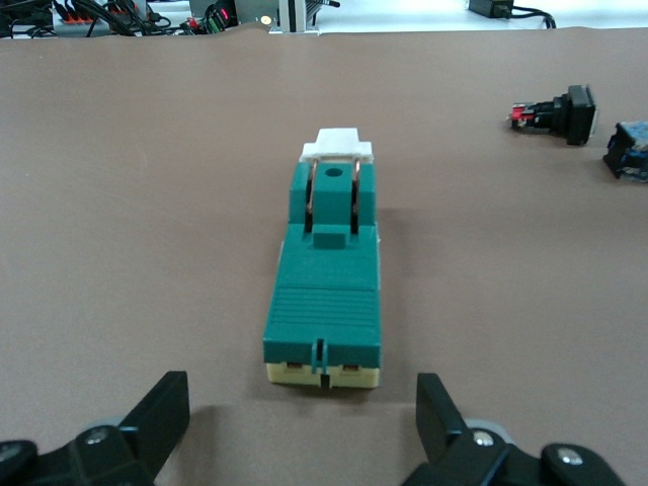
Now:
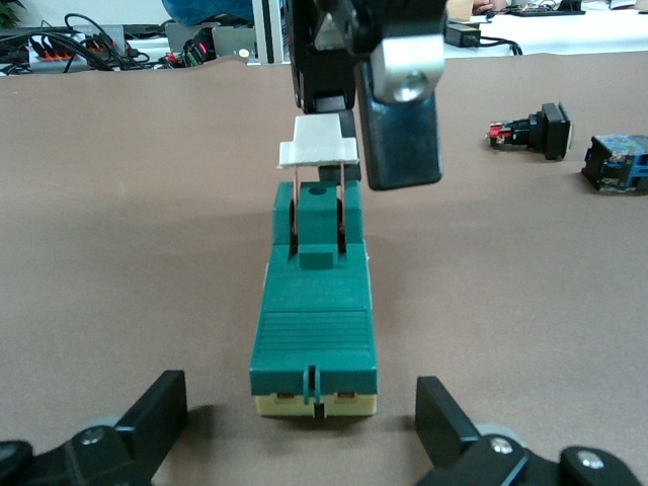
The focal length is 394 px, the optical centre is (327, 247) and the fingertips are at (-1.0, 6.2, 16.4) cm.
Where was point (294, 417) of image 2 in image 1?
[301, 386]
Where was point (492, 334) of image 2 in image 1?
[494, 319]
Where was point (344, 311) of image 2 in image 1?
[353, 290]
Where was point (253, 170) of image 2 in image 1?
[273, 144]
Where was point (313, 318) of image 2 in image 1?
[323, 295]
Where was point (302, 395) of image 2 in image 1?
[310, 365]
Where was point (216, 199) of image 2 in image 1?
[236, 174]
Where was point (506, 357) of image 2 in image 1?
[506, 342]
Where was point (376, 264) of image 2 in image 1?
[386, 246]
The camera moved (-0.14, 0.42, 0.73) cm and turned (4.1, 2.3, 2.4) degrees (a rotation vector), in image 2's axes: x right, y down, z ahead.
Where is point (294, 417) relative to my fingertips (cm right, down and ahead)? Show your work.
Same point in image 1: (301, 386)
Lens distortion: small
With the camera's turn undone = (301, 386) rotated by (-4.1, -2.3, -2.4) degrees = (291, 420)
Shift in x = 291 - 294 = -3 px, too small to triangulate
Estimated depth ≈ 14.7 cm
Right of the camera = (x - centre x) · depth / focal length = (294 - 327) · 14.7 / 394 = -1.2 cm
Down from the camera = (y - centre y) · depth / focal length = (417 - 247) · 14.7 / 394 = 6.3 cm
From the fingertips = (right, down, depth) - fingertips = (-1.2, 6.3, 14.7) - (-1.0, 6.2, 16.4) = (-0.2, 0.1, -1.7) cm
Between the fingers? yes
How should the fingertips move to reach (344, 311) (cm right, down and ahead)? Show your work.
Same point in image 1: (353, 290)
Lens distortion: small
With the camera's turn undone = (353, 290) rotated by (-4.1, -2.3, -2.4) degrees = (340, 318)
Shift in y = 318 - 311 = 7 px, too small to triangulate
Estimated depth ≈ 15.1 cm
Right of the camera = (x - centre x) · depth / focal length = (344 - 327) · 15.1 / 394 = 0.7 cm
Down from the camera = (y - centre y) · depth / focal length = (311 - 247) · 15.1 / 394 = 2.5 cm
From the fingertips = (right, down, depth) - fingertips = (0.7, 2.5, 15.1) - (-1.0, 6.2, 16.4) = (1.7, -3.7, -1.3) cm
Between the fingers? no
